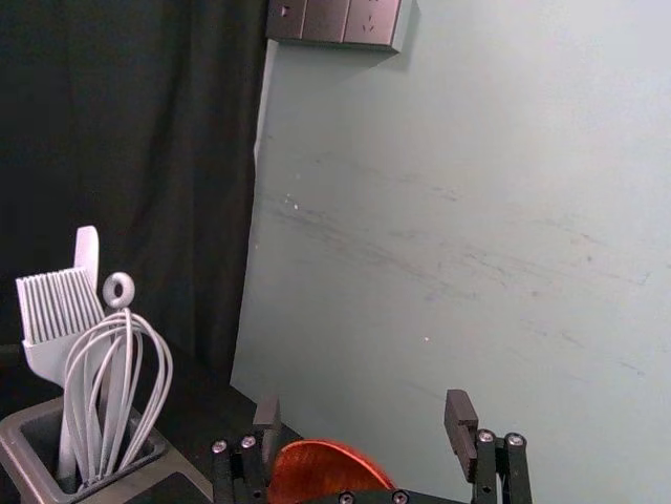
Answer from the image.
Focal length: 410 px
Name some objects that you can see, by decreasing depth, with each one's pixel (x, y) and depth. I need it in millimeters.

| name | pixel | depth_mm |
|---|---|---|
| black curtain | [135, 121] | 705 |
| wall power socket | [372, 24] | 622 |
| gray utensil holder | [29, 438] | 214 |
| white whisk | [73, 414] | 200 |
| white silicone brush | [57, 308] | 194 |

